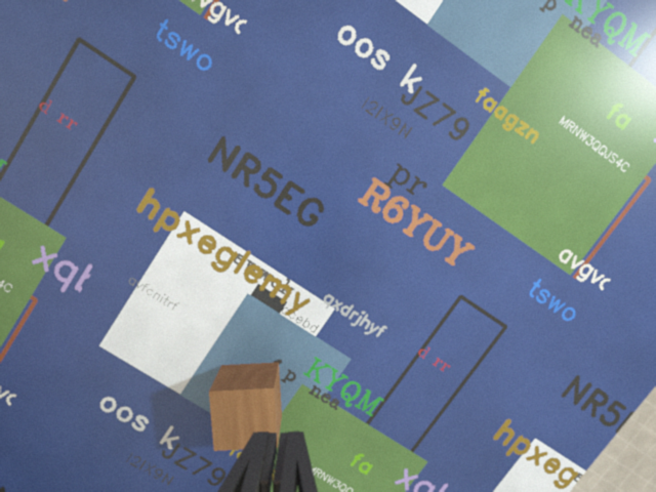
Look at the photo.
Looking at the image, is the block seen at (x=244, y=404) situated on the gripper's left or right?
Left

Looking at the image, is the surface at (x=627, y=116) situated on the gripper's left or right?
Right

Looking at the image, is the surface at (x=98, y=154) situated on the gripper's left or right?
Left

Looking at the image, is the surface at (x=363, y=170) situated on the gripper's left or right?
Right

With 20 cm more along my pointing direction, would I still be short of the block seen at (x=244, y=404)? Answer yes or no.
No

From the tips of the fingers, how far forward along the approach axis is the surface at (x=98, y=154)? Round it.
13 cm

